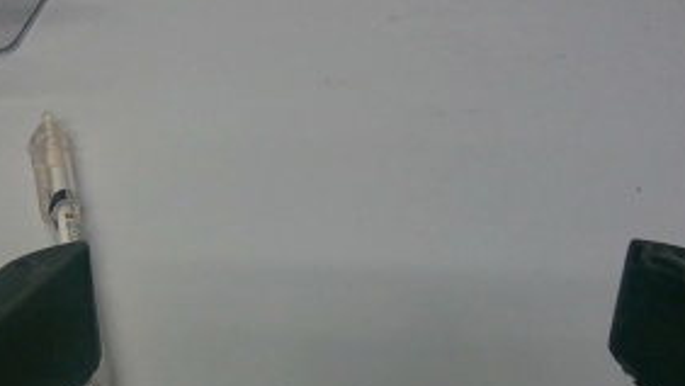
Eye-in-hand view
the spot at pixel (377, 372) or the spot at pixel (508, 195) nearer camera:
The spot at pixel (377, 372).
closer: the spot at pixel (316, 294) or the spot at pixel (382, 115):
The spot at pixel (316, 294).
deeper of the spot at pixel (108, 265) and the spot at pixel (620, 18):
The spot at pixel (620, 18).
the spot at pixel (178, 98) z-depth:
238 millimeters.
